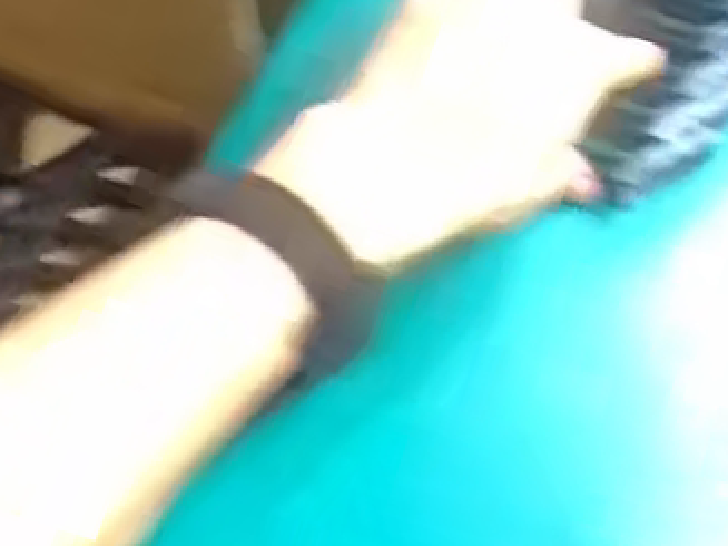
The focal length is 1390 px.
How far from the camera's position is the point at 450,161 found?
44.8 cm

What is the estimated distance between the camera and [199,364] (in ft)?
1.23

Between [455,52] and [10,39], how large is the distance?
23.30 inches

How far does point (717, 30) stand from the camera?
54.5 cm

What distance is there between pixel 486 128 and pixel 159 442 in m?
0.16

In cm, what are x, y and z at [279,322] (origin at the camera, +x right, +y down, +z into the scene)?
(-2.3, 1.3, 38.4)

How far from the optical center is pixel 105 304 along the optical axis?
38.1 cm

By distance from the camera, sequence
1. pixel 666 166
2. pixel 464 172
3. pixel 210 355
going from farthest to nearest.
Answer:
pixel 666 166, pixel 464 172, pixel 210 355

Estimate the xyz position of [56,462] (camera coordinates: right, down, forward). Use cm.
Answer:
(-7.5, 4.6, 35.4)

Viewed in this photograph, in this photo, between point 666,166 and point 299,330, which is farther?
point 666,166

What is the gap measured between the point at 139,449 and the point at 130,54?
70.8 centimetres

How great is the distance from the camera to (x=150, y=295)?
38.4 cm

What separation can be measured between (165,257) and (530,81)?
0.15m

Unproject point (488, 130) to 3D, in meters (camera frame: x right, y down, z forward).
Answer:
(0.042, -0.048, 0.461)

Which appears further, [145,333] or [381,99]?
[381,99]

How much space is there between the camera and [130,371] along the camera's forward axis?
37.2 cm

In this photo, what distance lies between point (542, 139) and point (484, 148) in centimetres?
2.2

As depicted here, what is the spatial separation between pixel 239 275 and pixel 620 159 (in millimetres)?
191

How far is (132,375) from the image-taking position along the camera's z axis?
372 millimetres

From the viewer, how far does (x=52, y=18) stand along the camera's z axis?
100.0cm

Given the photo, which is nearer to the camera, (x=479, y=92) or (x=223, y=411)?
(x=223, y=411)

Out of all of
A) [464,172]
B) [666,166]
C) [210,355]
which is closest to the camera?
[210,355]

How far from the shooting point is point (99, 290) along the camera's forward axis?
0.38 m
